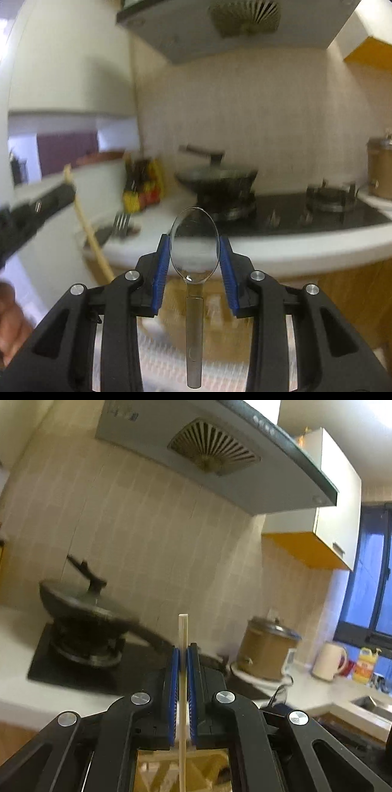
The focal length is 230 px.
### Report the point-to-point distance between the point at x=352, y=428 and the kitchen counter at x=5, y=670.
Somewhere around 198.7 cm.

### Determine whether the tan slotted utensil basket at x=161, y=773 or the kettle at x=330, y=660 is closer to the camera.
The tan slotted utensil basket, by the look of it.

### How much distance lies between the kettle at x=330, y=660 and the rice cooker at x=267, y=647, point to point?
Estimated: 59.0 cm.

